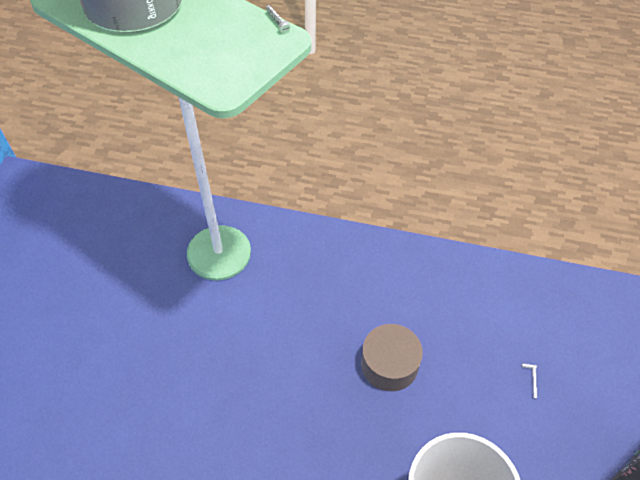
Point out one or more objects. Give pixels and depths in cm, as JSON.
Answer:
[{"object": "cap", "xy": [391, 357], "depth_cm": 57.9}]

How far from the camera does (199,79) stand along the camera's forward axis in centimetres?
40.7

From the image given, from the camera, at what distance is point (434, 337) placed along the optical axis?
623 mm

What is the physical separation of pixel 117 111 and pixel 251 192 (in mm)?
458

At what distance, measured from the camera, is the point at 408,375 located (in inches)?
22.44

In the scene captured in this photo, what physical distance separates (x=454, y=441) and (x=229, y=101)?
0.29 m

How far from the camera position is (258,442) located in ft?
1.86

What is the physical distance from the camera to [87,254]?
0.68 meters

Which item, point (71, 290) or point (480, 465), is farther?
point (71, 290)

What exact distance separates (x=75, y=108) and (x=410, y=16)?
993 mm

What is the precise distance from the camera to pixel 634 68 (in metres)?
1.84

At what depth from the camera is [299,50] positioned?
422mm

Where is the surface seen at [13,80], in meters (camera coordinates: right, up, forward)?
(-0.836, 0.435, 1.812)

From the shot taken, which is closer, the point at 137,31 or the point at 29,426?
the point at 137,31

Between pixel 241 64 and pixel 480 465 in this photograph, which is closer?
pixel 241 64

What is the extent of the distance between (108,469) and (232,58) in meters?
0.35

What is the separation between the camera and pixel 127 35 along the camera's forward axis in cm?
43.1

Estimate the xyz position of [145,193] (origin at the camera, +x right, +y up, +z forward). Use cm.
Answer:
(-19.0, 5.1, 72.1)
